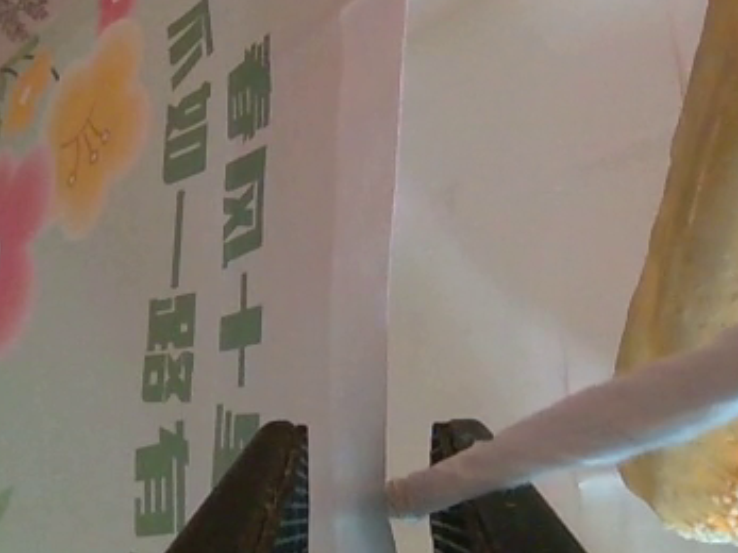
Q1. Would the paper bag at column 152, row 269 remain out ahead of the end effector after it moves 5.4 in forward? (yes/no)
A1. no

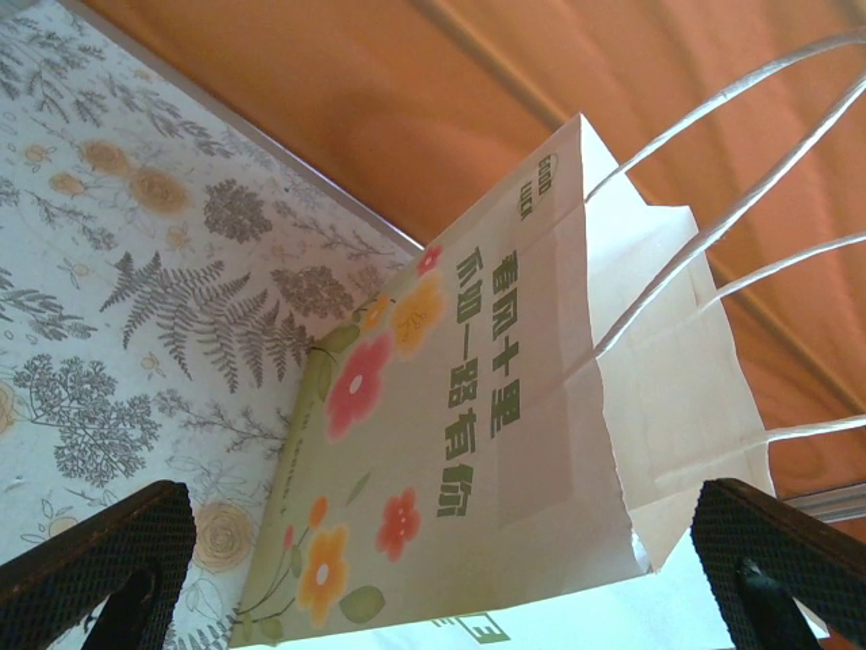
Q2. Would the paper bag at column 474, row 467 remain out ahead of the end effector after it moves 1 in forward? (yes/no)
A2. yes

